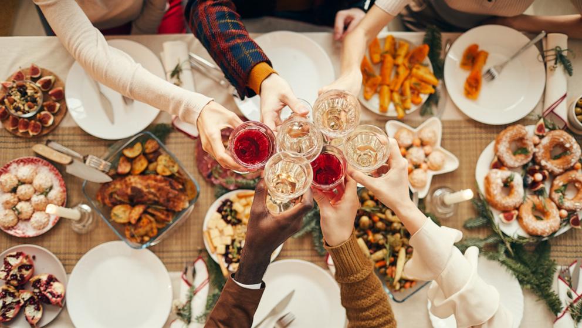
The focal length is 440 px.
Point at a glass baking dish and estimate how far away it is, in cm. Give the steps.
Position in the image: (107, 210)
Edges: (114, 145), (163, 238)
Apparent span = √((163 - 114)² + (238 - 145)²) = 105 px
Physical span ≈ 26.2 cm
Distance from the camera = focal length × physical span / apparent span = 440 × 26.2 / 105 = 109.8 cm
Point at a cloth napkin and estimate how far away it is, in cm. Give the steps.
Position in the image: (186, 78)
Edges: (174, 42), (190, 137)
Apparent span = √((190 - 174)² + (137 - 42)²) = 96 px
Physical span ≈ 24.8 cm
Distance from the camera = focal length × physical span / apparent span = 440 × 24.8 / 96 = 113.7 cm
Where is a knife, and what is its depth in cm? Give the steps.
Position in the image: (72, 164)
Edges: (33, 146), (108, 181)
Apparent span = √((108 - 33)² + (181 - 146)²) = 83 px
Physical span ≈ 20.7 cm
Distance from the camera = focal length × physical span / apparent span = 440 × 20.7 / 83 = 109.7 cm
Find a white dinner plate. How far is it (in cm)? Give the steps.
Position in the image: (480, 183)
Edges: (483, 150), (530, 236)
Apparent span = √((530 - 483)² + (236 - 150)²) = 98 px
Physical span ≈ 25.7 cm
Distance from the camera = focal length × physical span / apparent span = 440 × 25.7 / 98 = 115.4 cm
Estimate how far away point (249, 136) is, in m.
0.881
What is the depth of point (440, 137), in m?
1.138
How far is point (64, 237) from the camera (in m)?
1.133
